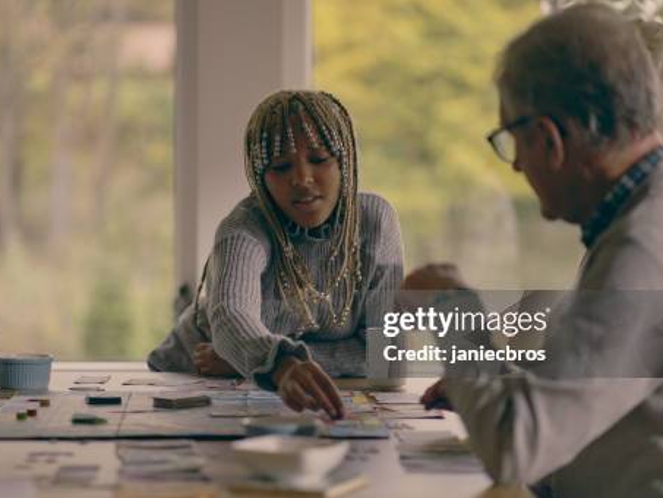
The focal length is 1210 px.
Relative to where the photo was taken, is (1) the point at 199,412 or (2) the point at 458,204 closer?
(1) the point at 199,412

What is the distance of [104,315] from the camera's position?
3.70 meters

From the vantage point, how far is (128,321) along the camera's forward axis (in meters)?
3.69

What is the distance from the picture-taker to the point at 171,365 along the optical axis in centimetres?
272

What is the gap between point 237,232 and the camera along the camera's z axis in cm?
258

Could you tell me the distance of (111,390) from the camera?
2346mm

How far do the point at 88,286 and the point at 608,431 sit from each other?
227 cm

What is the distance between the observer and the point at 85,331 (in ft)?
12.1

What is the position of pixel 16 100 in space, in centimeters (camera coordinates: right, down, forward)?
(-94, -45, 360)

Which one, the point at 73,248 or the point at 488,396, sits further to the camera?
the point at 73,248

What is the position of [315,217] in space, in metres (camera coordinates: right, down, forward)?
(-0.04, -0.07, 2.66)

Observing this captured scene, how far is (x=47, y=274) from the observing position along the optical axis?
366 centimetres

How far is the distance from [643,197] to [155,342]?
2.27 m

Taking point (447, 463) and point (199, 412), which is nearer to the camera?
point (447, 463)

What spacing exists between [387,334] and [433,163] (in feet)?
4.13

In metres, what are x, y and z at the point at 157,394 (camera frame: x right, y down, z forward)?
(-0.33, 0.28, 2.28)

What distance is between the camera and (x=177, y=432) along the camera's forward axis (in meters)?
1.87

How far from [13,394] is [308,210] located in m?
0.75

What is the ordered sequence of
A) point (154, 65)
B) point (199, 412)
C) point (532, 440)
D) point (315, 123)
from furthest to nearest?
point (154, 65)
point (315, 123)
point (199, 412)
point (532, 440)

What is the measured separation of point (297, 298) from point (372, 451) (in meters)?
0.92

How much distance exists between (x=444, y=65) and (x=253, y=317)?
153 centimetres

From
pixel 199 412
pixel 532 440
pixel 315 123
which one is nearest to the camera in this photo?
pixel 532 440

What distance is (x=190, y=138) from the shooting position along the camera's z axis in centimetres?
354
